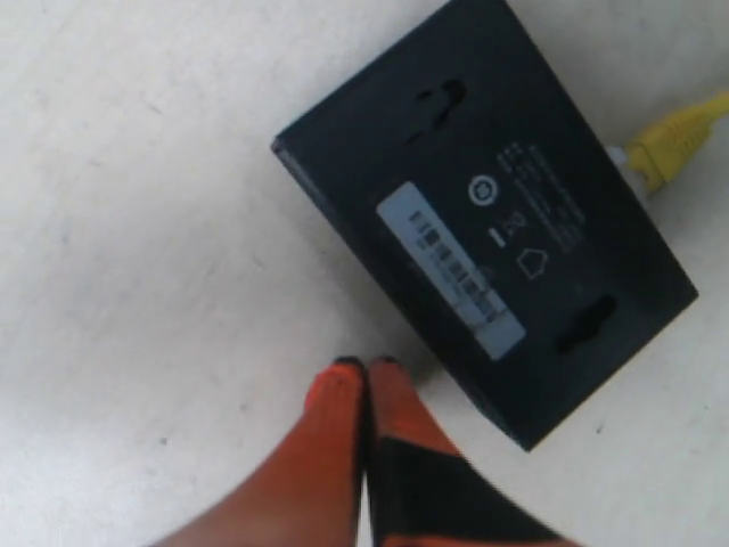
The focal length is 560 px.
Do you need to move left to be aligned with the black network box @ column 451, row 162?
Answer: No
Camera frame question: should the TCP go up or down to point at the black network box @ column 451, row 162? Tell me briefly.
Answer: Up, in the camera frame.
